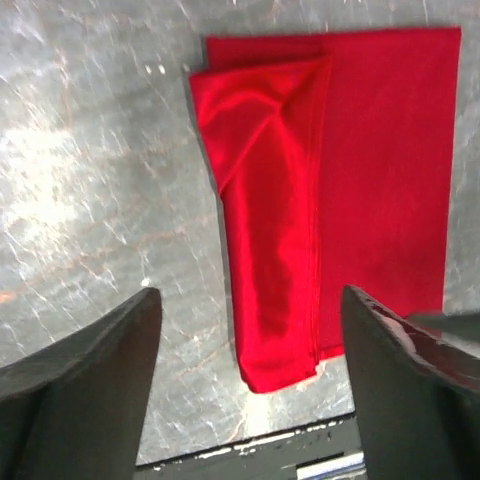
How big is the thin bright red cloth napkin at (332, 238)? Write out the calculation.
True span ~ 23.5 cm
Edges: (324, 34), (337, 354)
Span in the image = sqrt((337 - 324)**2 + (354 - 34)**2) = 320 px
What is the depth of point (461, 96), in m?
0.301
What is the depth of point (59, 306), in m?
0.275
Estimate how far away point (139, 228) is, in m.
0.271
